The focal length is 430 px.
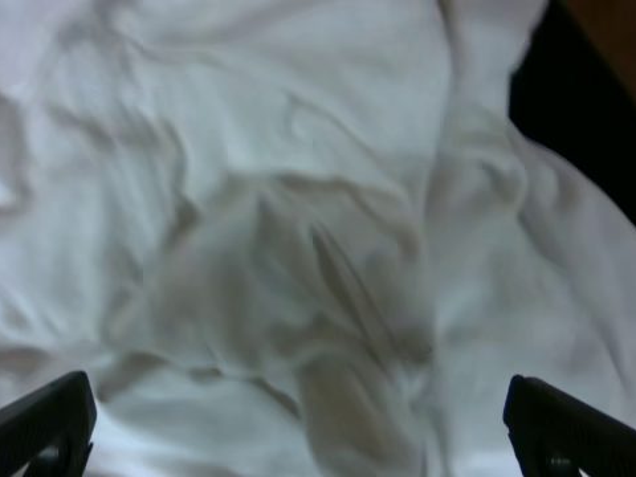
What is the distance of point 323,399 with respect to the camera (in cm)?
11.1

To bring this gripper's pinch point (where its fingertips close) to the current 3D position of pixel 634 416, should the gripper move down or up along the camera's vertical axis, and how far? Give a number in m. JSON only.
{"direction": "down", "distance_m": 0.018}

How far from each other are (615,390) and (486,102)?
9.2 cm

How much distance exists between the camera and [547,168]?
4.79 inches

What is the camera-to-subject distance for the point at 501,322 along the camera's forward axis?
0.121 m

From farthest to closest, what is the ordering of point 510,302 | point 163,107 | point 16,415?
point 510,302
point 163,107
point 16,415

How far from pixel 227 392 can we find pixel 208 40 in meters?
0.085

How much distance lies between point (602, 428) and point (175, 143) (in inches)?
3.97

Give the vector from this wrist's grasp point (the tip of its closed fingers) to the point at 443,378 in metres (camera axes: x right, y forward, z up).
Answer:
(0.036, 0.023, -0.004)

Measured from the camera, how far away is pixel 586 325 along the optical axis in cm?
12.6

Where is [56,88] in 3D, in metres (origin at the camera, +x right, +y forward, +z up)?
(-0.062, 0.099, 0.036)

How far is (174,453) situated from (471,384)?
0.266 ft

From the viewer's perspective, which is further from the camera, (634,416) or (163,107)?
(634,416)

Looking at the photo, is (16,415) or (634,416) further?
(634,416)

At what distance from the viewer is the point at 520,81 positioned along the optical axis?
0.424ft

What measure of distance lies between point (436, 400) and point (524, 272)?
0.043 m

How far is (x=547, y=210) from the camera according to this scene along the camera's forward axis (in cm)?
12.1

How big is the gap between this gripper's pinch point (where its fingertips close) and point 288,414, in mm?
18

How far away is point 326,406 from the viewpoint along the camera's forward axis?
0.363 ft

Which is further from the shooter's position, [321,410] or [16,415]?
[321,410]

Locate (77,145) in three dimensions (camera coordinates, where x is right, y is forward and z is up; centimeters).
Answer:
(-5.7, 9.9, 2.2)

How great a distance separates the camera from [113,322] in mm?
102

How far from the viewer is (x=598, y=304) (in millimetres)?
127

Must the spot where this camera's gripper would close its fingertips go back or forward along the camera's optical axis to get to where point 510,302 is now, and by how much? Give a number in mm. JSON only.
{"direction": "forward", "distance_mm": 27}

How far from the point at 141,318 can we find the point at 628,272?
0.139 metres

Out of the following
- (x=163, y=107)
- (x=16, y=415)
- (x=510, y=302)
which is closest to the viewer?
(x=16, y=415)

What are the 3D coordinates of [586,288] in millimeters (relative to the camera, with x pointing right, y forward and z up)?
(78, 126, -14)
